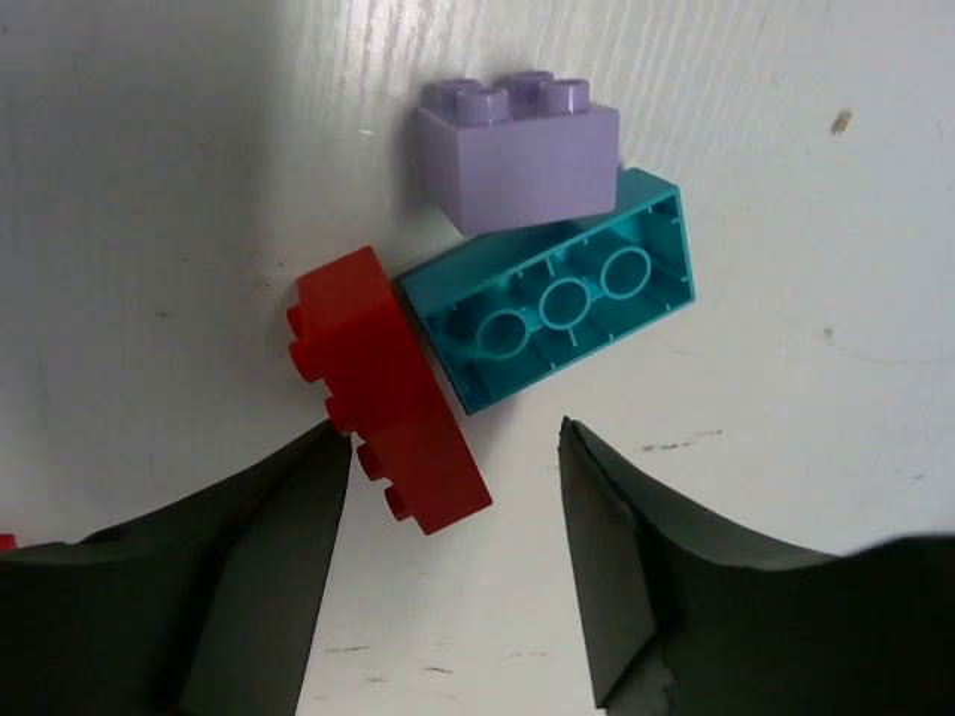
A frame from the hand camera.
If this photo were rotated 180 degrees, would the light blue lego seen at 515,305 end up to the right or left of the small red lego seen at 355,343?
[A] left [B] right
[A]
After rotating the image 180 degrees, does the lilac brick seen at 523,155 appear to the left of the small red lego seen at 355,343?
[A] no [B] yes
[B]
